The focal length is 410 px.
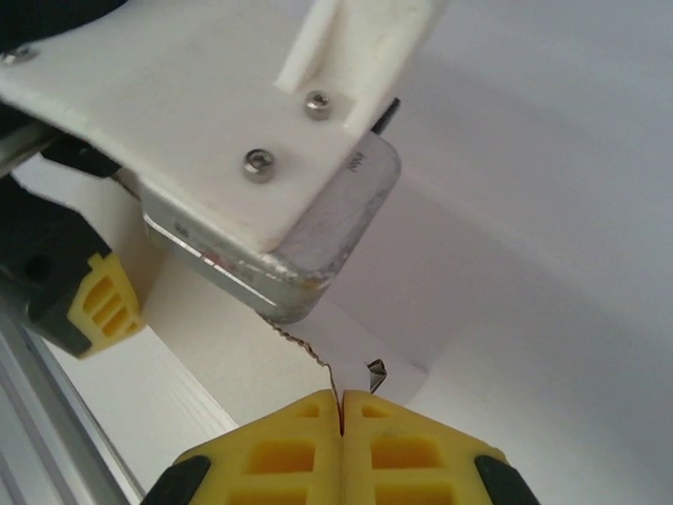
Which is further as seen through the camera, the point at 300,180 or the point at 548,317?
the point at 548,317

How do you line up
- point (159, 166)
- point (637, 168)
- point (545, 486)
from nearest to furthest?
point (159, 166) → point (545, 486) → point (637, 168)

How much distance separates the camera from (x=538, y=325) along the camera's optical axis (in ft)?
0.64

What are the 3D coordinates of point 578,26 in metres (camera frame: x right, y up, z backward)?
(0.136, 0.127, -0.230)

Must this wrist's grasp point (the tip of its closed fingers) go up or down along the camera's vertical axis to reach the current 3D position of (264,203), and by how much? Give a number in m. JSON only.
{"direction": "up", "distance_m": 0.044}

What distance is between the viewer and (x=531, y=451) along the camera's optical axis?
0.18m

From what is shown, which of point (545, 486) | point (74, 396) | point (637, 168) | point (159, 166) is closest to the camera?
point (159, 166)

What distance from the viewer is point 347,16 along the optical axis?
0.243 ft

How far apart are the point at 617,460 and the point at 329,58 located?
0.20 meters

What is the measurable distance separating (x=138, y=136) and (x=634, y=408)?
8.31 inches

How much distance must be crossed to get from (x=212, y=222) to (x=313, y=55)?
3.4 centimetres

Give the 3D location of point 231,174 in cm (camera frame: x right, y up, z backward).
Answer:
(-1.8, 1.3, -6.9)

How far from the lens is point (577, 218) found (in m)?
0.20

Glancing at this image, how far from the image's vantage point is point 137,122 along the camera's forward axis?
0.07m

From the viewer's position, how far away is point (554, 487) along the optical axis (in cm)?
17.3

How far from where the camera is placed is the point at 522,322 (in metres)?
0.20

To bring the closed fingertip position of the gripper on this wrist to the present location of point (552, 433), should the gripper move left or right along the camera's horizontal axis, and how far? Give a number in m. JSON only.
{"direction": "right", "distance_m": 0.094}

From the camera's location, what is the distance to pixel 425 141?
0.786 ft

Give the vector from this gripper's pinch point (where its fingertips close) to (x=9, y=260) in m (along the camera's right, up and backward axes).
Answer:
(-0.079, 0.034, -0.002)

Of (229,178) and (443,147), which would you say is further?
(443,147)

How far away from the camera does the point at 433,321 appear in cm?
21.0

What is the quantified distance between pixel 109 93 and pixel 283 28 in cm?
3.4

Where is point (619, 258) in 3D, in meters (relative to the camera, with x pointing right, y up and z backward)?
(0.133, -0.003, -0.192)

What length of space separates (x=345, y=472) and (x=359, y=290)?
16.5 centimetres

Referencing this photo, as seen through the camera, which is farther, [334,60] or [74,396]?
[74,396]

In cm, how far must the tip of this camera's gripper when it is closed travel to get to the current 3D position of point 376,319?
12.5
